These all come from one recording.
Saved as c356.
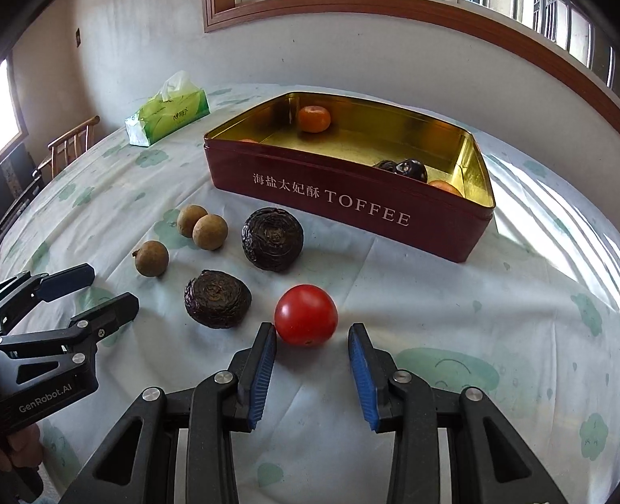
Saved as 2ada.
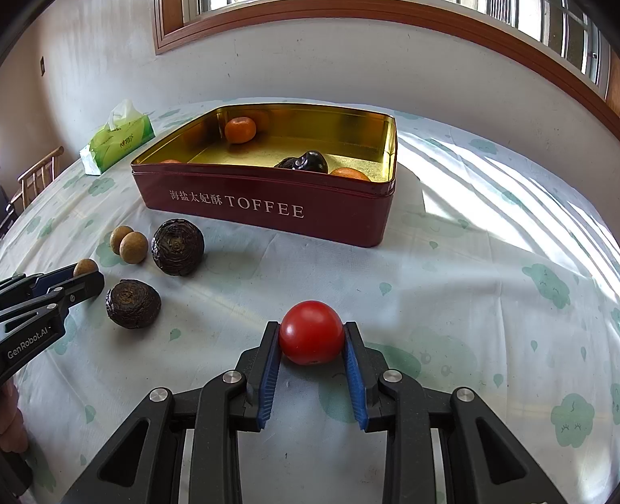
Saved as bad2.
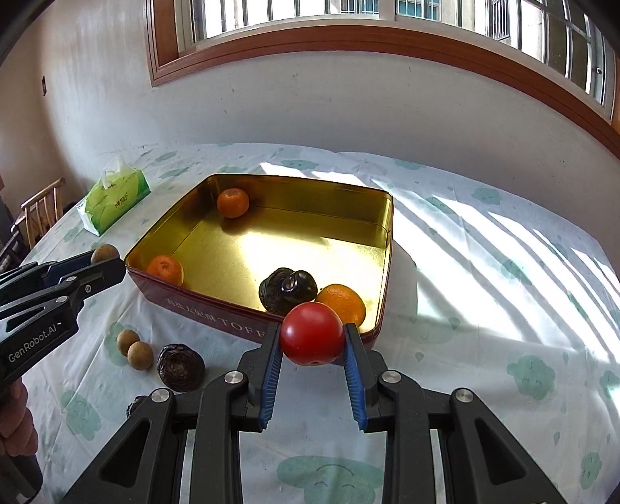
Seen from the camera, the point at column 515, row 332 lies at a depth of seventeen centimetres.
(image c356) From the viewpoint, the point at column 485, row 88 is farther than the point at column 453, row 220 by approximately twenty-three centimetres.
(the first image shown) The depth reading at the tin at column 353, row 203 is seventeen centimetres.
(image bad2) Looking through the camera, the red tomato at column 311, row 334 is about ten centimetres away.
